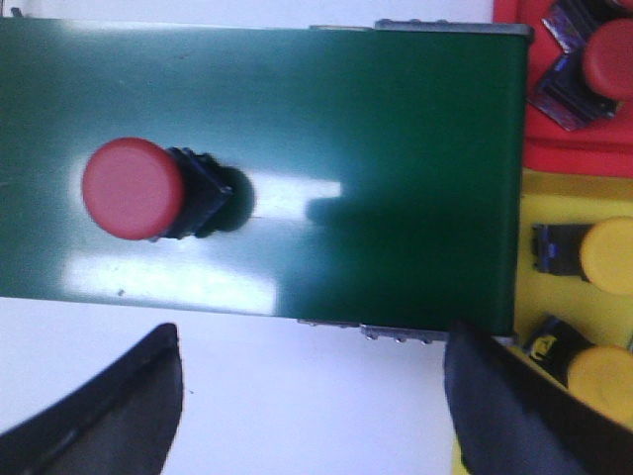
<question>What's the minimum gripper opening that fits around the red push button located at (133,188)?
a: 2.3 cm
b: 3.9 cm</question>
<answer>b</answer>
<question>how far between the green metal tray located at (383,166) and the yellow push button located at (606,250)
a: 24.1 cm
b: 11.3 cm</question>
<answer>b</answer>
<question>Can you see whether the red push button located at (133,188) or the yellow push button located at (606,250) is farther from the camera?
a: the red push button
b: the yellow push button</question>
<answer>b</answer>
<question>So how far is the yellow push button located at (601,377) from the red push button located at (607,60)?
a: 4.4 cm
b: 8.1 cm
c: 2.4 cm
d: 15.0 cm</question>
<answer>d</answer>
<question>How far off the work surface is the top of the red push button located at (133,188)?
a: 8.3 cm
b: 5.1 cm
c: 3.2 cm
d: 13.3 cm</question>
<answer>d</answer>
